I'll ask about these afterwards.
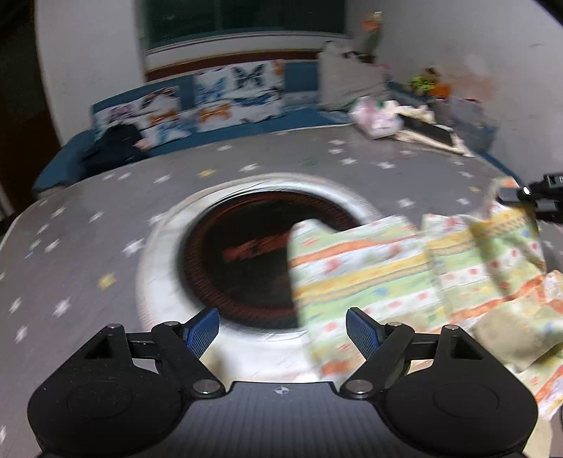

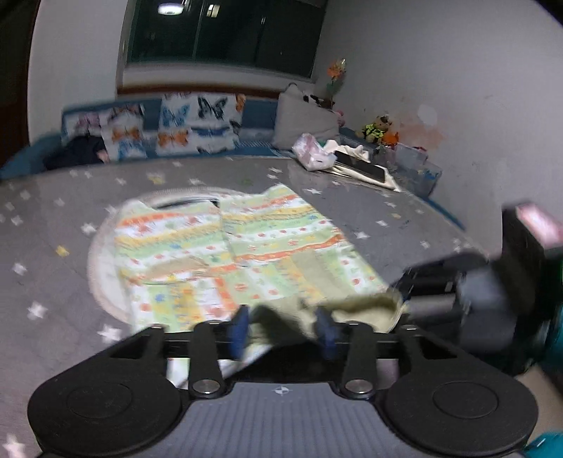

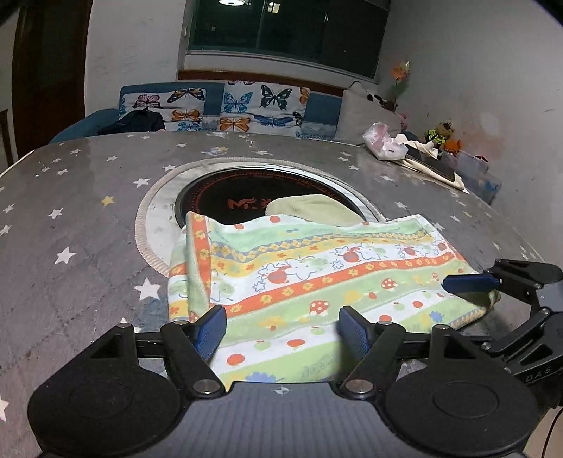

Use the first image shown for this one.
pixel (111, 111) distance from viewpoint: 129.4 centimetres.
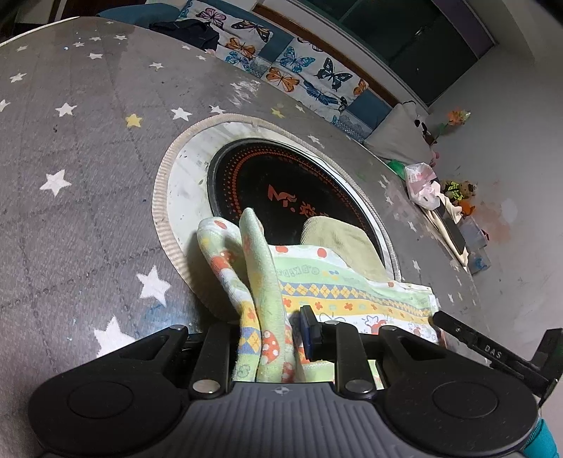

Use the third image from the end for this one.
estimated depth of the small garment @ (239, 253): 33.6 centimetres.
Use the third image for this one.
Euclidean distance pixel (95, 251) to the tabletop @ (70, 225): 7.2 centimetres.
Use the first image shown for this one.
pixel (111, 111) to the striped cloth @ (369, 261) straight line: 186.0 centimetres.
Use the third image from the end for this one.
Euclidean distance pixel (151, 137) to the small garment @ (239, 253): 168.7 centimetres.
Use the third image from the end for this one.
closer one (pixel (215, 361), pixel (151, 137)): Pixel (215, 361).
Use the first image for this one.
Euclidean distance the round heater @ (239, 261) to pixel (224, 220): 7.8 centimetres.
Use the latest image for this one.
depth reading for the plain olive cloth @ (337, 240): 26.3 centimetres.
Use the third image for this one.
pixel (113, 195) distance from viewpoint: 28.3 centimetres.
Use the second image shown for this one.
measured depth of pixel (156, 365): 6.5 centimetres.
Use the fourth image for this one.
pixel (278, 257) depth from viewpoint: 18.7 centimetres.
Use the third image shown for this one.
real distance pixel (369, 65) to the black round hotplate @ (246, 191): 308.5 centimetres.
